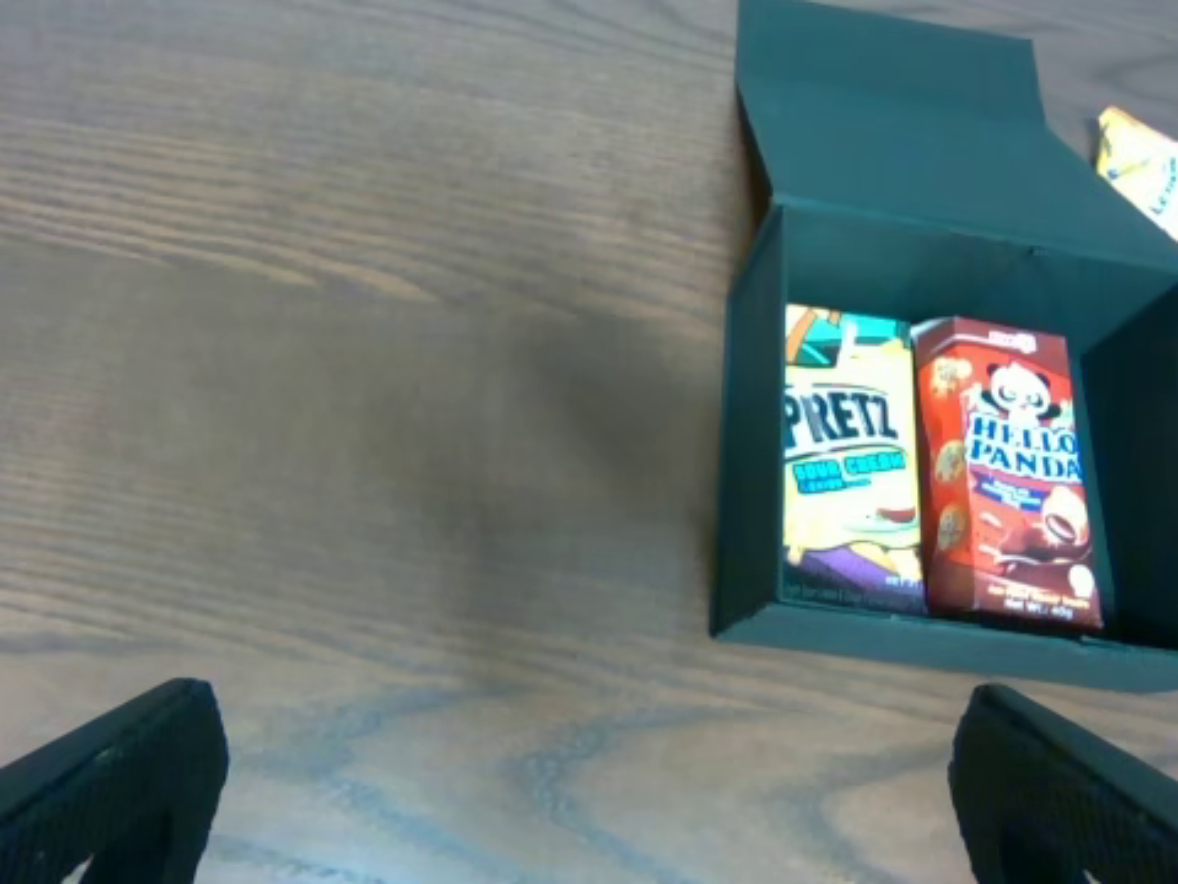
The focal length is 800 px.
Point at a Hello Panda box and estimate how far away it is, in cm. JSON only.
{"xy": [1009, 573], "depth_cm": 32.6}
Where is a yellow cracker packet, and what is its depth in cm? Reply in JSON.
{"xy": [1147, 163], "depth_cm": 46.3}
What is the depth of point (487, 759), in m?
0.33
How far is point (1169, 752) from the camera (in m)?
0.35
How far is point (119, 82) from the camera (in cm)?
43.9
